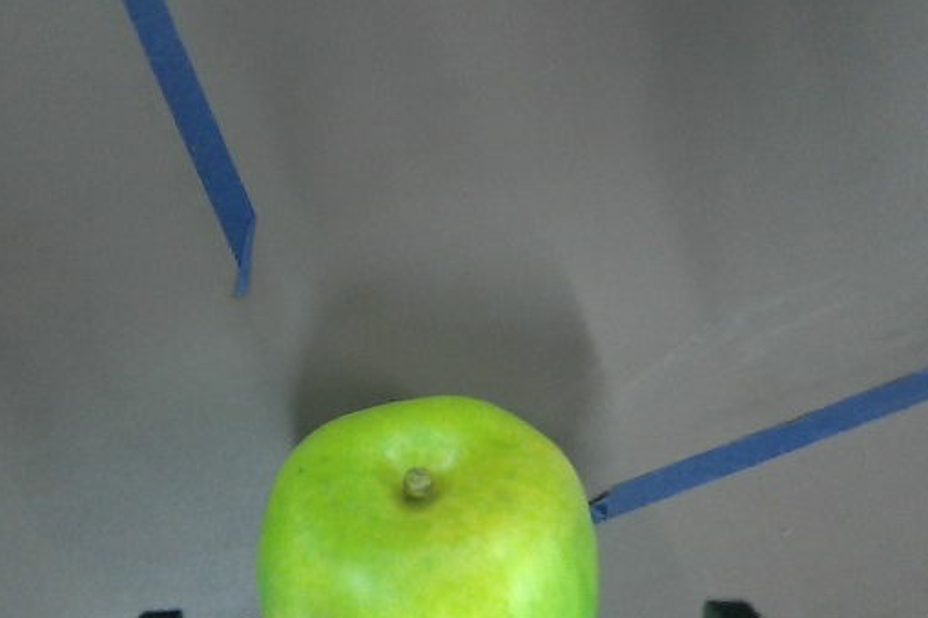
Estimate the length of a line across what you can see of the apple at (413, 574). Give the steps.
True size ≈ 7.8 cm
Edges: (261, 598), (595, 547)
Size in pixels = √((595 - 261)² + (598 - 547)²) = 338 px
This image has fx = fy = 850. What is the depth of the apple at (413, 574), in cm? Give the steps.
Distance from the camera = focal length × true size / size in pixels = 850 × 7.8 / 338 = 19.6 cm
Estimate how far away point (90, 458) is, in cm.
24.2
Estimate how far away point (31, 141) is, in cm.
22.1
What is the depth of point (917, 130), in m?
0.227
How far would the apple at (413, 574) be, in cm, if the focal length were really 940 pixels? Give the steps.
Distance from the camera = focal length × true size / size in pixels = 940 × 7.8 / 338 = 21.7 cm
